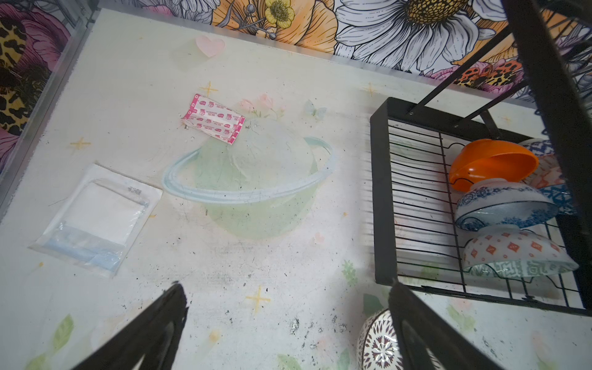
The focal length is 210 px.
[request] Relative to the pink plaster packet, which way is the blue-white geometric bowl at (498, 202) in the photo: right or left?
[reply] right
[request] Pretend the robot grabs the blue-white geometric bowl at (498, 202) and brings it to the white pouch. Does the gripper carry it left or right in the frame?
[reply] left
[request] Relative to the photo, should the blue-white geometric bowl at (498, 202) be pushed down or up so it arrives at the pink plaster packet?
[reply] up
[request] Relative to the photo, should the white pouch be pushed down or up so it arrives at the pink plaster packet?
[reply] up
